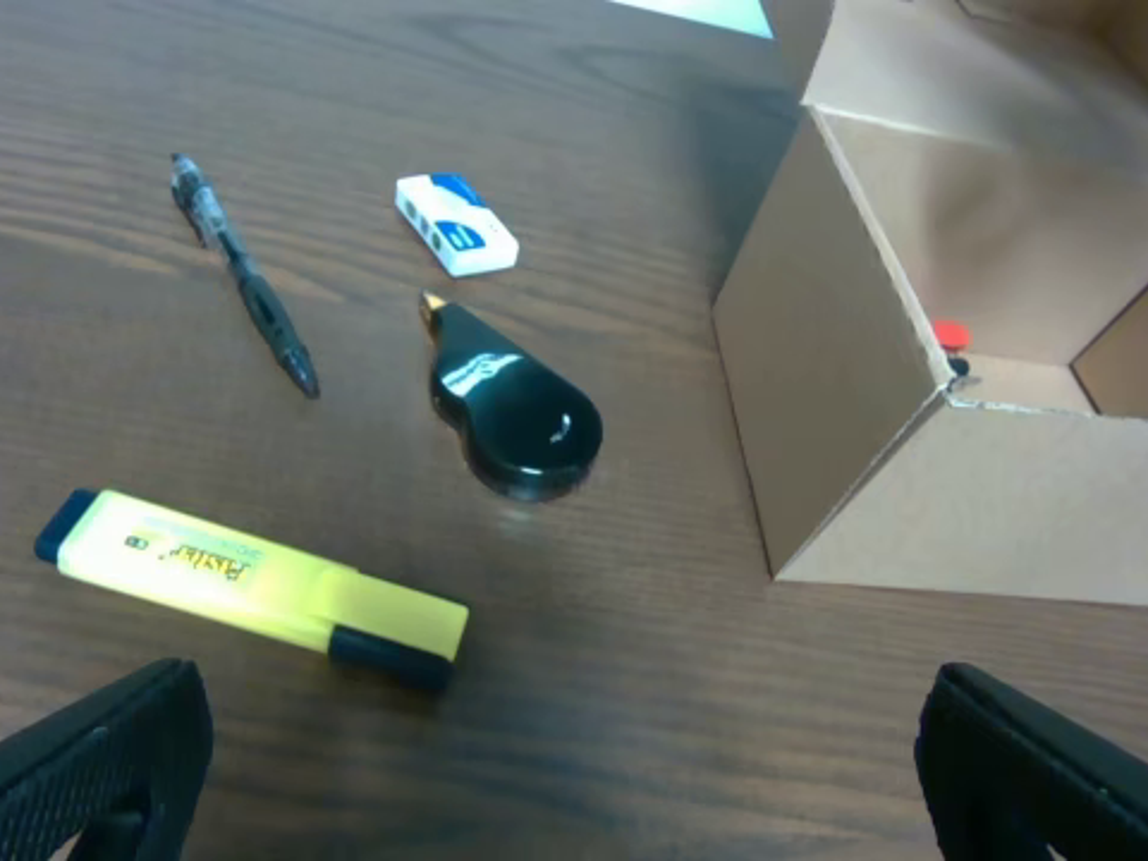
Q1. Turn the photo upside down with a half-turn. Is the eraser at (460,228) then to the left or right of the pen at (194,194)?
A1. left

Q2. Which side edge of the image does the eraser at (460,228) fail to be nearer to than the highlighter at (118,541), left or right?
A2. left

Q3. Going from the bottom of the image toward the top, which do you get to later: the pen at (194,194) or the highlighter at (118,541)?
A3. the pen

